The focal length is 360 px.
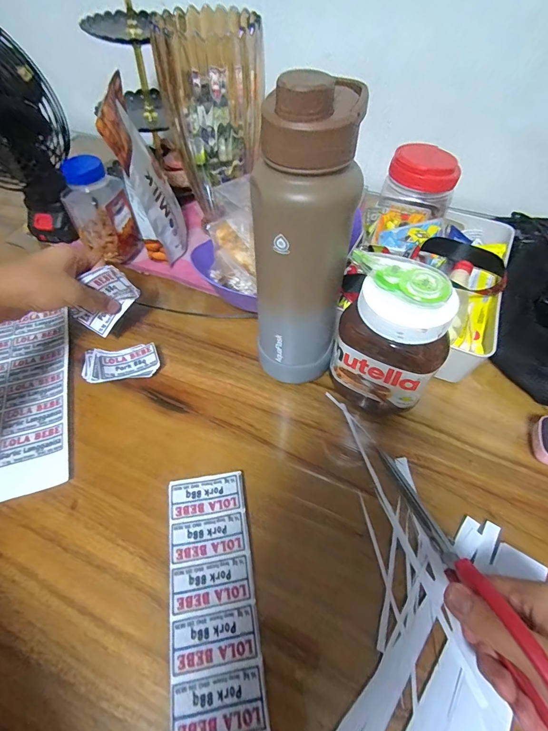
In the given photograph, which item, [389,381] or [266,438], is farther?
[266,438]

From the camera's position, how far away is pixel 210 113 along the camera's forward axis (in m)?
0.46

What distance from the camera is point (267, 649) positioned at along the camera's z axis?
0.30 metres

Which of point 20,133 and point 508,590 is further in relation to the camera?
point 20,133

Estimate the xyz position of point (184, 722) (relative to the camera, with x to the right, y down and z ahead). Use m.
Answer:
(-0.067, 0.268, 0.268)

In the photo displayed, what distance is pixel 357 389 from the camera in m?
0.40

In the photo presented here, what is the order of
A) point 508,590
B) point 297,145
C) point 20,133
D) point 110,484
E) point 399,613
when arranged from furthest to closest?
1. point 20,133
2. point 110,484
3. point 399,613
4. point 508,590
5. point 297,145

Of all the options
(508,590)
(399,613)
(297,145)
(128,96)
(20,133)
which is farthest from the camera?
(128,96)

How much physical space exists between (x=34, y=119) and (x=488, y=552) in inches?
30.62

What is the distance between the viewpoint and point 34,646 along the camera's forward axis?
0.30 meters

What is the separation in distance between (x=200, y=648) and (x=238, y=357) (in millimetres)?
307

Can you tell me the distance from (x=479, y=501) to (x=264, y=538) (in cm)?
22.5

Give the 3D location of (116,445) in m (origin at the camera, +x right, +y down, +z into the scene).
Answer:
(-0.180, 0.091, 0.406)

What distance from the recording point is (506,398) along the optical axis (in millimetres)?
446

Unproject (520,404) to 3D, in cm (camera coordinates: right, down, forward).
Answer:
(30.4, 4.8, 43.9)

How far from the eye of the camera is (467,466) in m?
0.39

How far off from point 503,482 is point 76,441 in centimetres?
47.3

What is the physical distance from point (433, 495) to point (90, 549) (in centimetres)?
34.9

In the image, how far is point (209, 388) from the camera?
449 millimetres

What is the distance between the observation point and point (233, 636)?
11.75 inches

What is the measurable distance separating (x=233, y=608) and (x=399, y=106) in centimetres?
77.7

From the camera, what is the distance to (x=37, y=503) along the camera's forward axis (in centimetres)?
36.3

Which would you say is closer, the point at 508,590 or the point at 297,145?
the point at 297,145
